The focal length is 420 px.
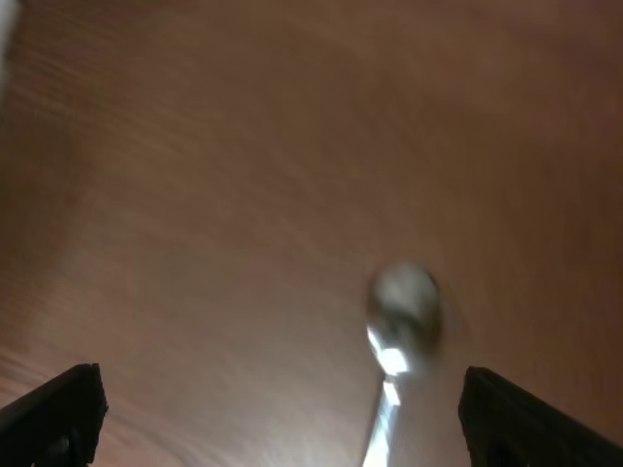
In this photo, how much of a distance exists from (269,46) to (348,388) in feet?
0.699

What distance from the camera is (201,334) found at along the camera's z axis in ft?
0.842

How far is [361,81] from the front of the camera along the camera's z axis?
0.249m

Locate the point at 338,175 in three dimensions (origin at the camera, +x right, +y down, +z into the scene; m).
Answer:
(0.015, -0.034, 0.253)

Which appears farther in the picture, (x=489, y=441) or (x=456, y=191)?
(x=456, y=191)

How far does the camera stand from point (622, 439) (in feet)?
0.923

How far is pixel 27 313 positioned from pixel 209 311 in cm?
11.4

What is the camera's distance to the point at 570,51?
0.255 metres

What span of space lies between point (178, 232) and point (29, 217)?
92mm

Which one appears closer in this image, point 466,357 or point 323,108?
point 323,108

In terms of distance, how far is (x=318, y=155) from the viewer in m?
0.251

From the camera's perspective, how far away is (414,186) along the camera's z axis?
0.257 m

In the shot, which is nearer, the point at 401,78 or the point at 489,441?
the point at 489,441

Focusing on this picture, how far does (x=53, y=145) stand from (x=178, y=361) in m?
0.152

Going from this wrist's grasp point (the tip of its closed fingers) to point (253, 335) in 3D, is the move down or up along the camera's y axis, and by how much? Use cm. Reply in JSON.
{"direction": "down", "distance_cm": 2.9}

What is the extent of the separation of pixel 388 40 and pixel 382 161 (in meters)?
0.069

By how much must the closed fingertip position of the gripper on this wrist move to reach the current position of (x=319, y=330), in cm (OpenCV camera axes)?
(1.3, 2.5, 16.7)

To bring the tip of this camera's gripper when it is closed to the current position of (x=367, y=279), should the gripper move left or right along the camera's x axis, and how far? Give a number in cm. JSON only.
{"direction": "right", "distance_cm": 4.2}

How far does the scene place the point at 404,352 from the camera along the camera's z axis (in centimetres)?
26.6

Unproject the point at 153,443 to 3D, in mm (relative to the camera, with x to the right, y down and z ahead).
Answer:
(-101, 134, 261)

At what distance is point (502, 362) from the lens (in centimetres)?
27.2

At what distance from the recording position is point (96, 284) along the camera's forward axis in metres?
0.249

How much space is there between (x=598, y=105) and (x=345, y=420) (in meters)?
0.243

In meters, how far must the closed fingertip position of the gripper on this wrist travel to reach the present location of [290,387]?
0.180

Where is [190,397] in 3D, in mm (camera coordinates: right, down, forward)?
(-77, 104, 260)
